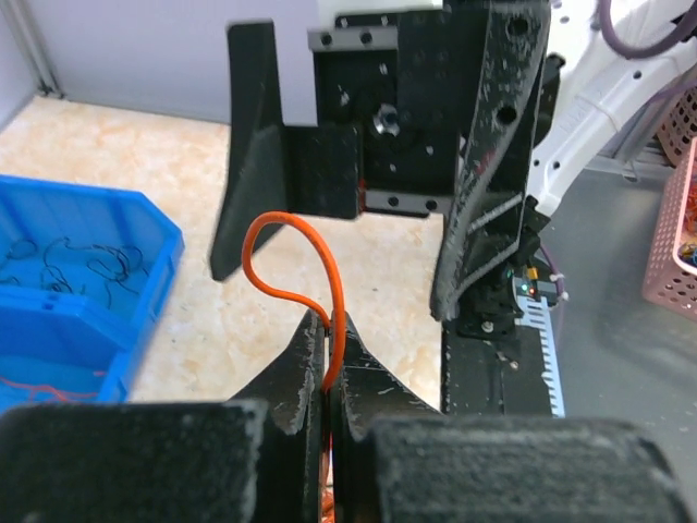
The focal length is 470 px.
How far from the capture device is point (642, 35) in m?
0.384

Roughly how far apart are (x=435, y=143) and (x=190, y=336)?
1.323 ft

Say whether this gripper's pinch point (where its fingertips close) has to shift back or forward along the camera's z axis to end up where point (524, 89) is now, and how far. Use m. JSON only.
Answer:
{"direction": "forward", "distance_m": 0.030}

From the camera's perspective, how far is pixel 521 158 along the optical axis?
20.1cm

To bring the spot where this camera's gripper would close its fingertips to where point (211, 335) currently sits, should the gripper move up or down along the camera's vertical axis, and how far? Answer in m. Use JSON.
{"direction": "down", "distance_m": 0.066}

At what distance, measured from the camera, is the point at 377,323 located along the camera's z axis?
57.0 centimetres

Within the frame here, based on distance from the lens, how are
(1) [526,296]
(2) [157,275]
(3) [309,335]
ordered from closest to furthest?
(3) [309,335] < (2) [157,275] < (1) [526,296]

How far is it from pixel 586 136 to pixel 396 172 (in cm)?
30.2

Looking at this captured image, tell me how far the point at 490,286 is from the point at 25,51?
849 millimetres

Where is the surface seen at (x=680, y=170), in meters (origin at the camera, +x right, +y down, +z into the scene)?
(0.493, -0.135, 0.715)

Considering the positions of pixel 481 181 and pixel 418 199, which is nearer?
pixel 481 181

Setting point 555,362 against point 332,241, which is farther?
point 332,241

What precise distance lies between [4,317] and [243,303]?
24.3cm

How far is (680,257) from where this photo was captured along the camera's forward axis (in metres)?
0.609

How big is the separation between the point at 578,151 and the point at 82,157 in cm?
67.5

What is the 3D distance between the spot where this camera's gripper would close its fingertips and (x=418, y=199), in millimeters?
114

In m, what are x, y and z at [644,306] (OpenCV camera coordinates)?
(0.385, 0.059, 0.625)

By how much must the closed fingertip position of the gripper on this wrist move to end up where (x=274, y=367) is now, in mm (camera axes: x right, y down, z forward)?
(-9, 3, -51)

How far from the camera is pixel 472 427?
3.4cm

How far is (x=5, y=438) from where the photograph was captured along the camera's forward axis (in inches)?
1.27

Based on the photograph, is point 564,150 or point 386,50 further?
point 564,150

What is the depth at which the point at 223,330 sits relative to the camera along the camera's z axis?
0.544 meters

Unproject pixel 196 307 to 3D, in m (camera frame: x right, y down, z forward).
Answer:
(-0.183, 0.056, 0.558)

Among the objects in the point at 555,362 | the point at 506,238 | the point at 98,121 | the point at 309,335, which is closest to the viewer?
the point at 309,335

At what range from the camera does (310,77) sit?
0.773m

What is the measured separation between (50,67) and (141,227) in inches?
19.81

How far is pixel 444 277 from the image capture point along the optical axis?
169 mm
